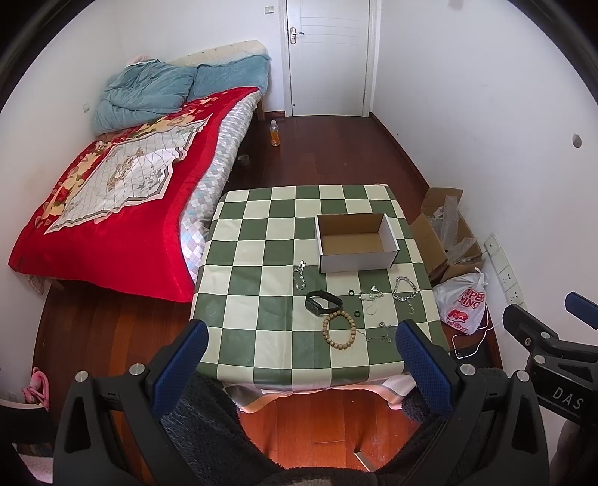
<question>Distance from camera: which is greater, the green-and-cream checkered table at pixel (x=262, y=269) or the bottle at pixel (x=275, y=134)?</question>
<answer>The bottle</answer>
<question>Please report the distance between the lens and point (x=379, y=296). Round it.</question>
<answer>20 in</answer>
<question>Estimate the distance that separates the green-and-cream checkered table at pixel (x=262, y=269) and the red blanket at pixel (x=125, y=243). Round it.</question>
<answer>19 in</answer>
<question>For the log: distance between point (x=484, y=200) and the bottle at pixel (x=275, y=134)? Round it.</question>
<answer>63 in</answer>
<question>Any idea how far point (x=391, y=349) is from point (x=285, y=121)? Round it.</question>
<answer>94 in</answer>
